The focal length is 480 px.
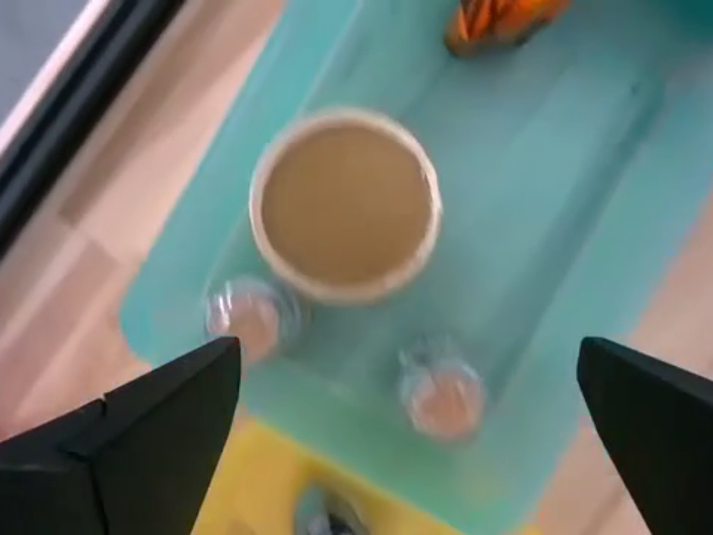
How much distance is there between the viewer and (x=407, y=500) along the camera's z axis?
261 millimetres

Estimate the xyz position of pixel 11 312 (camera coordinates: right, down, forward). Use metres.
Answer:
(-0.189, 0.025, 0.265)

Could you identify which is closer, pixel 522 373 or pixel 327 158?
pixel 327 158

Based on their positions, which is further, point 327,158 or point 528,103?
point 528,103

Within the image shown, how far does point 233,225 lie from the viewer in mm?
261

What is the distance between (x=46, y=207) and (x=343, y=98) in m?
0.171

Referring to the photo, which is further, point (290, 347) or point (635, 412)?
point (290, 347)

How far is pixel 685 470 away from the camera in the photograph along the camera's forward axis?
7.4 cm

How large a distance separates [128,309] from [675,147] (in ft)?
1.011

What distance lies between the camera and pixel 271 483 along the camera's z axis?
0.858 feet

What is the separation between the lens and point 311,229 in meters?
0.150

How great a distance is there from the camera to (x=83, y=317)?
0.264 metres

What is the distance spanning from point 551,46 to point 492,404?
0.639ft

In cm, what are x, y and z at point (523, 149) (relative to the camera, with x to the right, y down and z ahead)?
(8.9, -6.3, 25.5)

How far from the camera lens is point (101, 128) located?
0.262m

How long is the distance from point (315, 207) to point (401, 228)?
27 millimetres

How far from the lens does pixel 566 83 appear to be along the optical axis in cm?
25.4

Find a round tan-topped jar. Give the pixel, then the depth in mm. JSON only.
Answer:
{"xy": [346, 204], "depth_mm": 149}
